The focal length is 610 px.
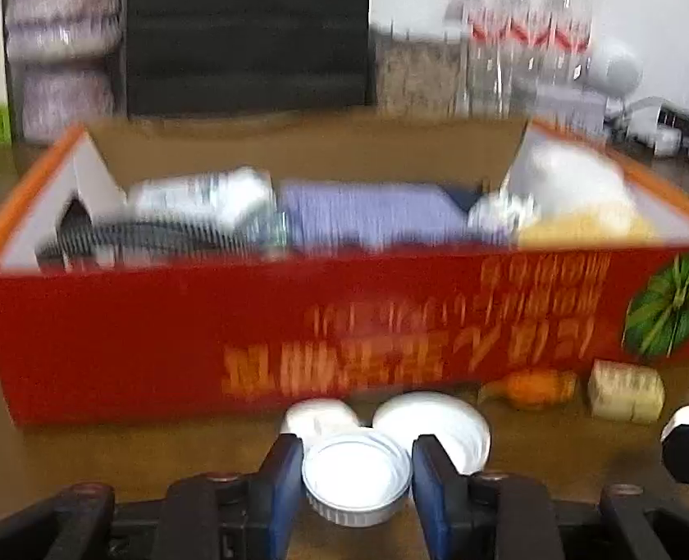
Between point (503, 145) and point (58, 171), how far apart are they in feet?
1.02

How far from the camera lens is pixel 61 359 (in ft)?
0.65

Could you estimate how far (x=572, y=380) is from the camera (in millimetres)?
248

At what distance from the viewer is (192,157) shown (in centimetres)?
39.9

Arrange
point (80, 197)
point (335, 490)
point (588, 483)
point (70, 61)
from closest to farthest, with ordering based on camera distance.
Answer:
1. point (335, 490)
2. point (588, 483)
3. point (80, 197)
4. point (70, 61)

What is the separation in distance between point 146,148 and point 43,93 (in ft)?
0.97

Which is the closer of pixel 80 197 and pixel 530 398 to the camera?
pixel 530 398

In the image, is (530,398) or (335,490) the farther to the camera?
(530,398)

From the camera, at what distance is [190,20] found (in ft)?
1.90

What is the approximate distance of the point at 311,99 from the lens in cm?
62.8

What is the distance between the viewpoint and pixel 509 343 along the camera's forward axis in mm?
238

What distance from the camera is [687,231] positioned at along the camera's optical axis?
0.918ft

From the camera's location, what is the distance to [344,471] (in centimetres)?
14.4

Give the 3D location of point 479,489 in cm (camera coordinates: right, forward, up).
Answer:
(2.4, 10.5, -3.8)

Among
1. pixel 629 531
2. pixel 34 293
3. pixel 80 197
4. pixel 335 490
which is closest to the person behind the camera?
pixel 629 531

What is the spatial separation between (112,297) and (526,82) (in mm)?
604

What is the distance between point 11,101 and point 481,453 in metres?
0.64

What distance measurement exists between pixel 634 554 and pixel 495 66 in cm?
66.5

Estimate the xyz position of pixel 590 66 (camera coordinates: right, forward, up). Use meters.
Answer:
(0.320, 0.724, 0.281)

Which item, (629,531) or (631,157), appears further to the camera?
(631,157)

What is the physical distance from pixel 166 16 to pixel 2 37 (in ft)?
0.63

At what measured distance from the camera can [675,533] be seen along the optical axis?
78 mm

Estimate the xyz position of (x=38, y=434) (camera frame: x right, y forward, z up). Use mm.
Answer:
(-121, 216, -60)
